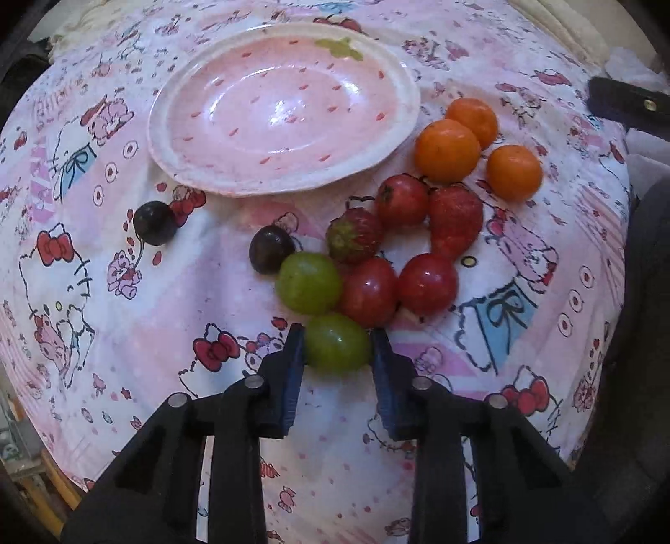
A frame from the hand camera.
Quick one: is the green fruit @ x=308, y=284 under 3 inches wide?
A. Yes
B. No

A. Yes

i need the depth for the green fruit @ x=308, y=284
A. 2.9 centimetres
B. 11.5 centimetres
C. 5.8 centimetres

B. 11.5 centimetres

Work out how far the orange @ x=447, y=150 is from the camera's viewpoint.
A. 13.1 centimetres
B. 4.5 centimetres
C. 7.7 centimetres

A. 13.1 centimetres

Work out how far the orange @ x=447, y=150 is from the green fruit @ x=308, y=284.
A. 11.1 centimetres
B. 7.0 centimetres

A. 11.1 centimetres

